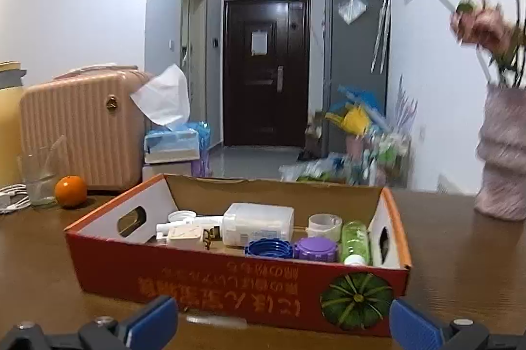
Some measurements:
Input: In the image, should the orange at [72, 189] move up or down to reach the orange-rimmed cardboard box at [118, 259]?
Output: down
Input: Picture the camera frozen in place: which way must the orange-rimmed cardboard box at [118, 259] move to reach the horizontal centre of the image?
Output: right
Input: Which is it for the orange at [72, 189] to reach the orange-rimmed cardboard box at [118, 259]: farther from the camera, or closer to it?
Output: closer
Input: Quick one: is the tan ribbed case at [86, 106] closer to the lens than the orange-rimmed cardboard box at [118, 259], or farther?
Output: farther
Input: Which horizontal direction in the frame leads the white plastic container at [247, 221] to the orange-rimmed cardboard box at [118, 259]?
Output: left
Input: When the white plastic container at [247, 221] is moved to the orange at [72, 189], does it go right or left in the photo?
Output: left
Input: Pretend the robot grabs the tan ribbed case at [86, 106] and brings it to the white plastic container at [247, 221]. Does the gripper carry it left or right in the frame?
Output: right
